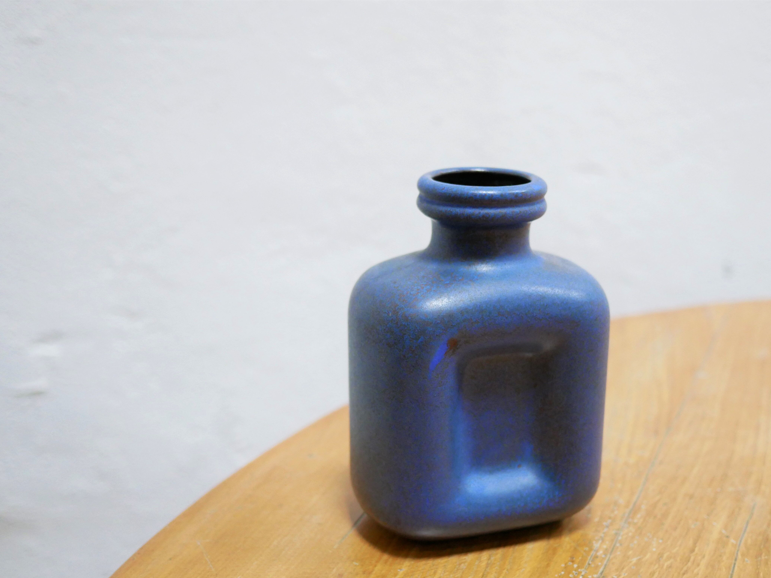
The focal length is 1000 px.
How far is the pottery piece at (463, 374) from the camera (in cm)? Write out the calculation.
Opposite edges: (477, 166), (477, 534)
Real span ≈ 17.9 cm
Span in pixels = 534 - 166 = 368 px
Depth = focal length * real span / span in pixels = 1000 * 17.9 / 368 = 48.6 cm
